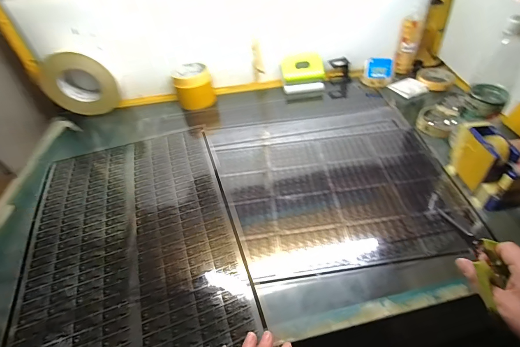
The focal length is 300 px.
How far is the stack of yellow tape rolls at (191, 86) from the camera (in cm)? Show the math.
Edge pixels: (187, 63), (199, 110)
True size ≈ 11.7 cm
Size in the image = √((199 − 187)² + (110 − 63)²) = 49 px
Depth = focal length × true size / size in the image = 300 × 11.7 / 49 = 71.6 cm
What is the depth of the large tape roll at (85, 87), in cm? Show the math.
Edge pixels: (39, 62), (120, 103)
True size ≈ 19.9 cm
Size in the image = √((120 − 39)² + (103 − 62)²) = 91 px
Depth = focal length × true size / size in the image = 300 × 19.9 / 91 = 65.6 cm
